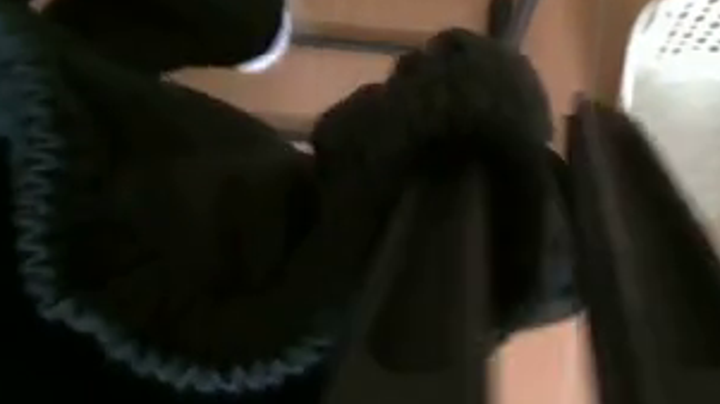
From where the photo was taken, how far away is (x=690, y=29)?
1.086 metres

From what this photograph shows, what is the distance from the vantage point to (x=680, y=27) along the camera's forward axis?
106.9cm

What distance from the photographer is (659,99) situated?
1.199 m

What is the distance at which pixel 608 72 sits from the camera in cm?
122.8

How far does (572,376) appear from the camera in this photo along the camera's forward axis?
1199 mm

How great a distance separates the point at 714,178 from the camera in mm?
1176
